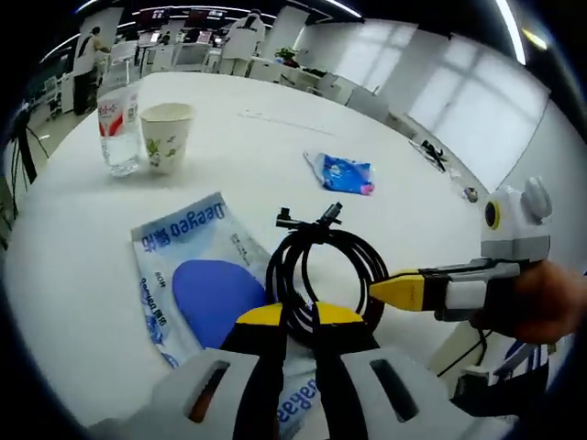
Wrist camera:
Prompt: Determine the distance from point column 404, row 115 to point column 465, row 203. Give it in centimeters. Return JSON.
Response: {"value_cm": 201.4}

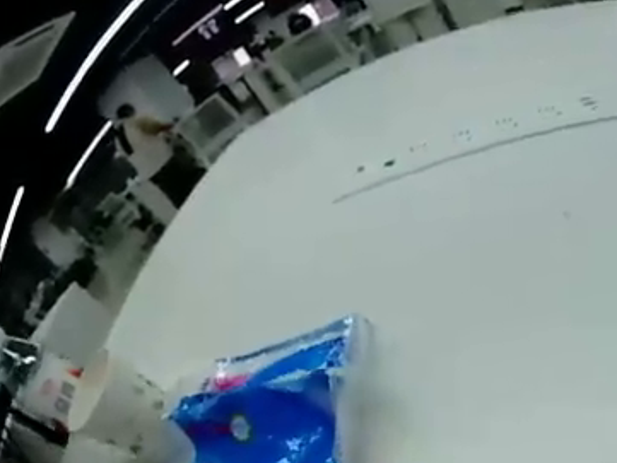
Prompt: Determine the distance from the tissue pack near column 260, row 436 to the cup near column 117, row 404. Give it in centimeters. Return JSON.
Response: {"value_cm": 10.1}

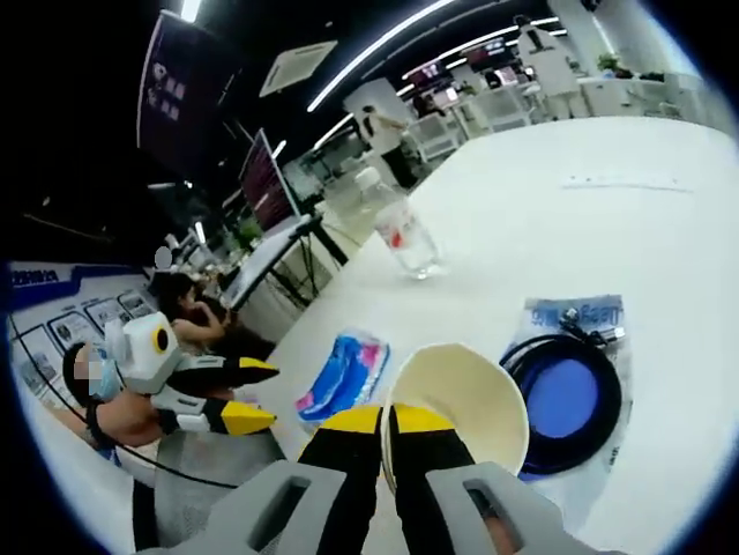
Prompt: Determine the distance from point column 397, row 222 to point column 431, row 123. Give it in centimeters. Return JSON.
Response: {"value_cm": 270.9}

